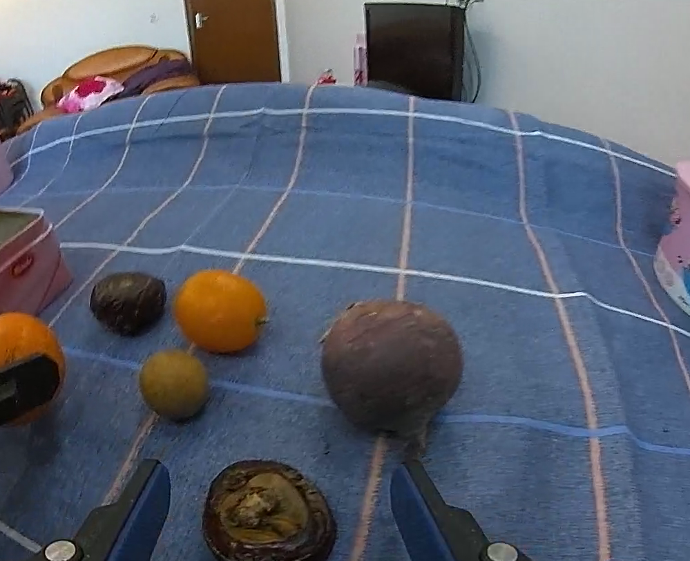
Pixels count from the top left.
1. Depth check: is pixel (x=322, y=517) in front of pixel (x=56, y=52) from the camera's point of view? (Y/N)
Y.
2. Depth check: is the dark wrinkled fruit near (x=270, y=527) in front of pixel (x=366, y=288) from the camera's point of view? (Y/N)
Y.
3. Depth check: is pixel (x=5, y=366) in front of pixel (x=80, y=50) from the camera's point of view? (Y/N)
Y.
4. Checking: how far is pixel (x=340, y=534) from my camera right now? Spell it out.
Twelve centimetres.
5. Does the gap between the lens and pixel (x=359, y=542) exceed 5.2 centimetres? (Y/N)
Y.
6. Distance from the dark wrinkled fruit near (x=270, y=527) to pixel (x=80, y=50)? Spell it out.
Four hundred forty-five centimetres.
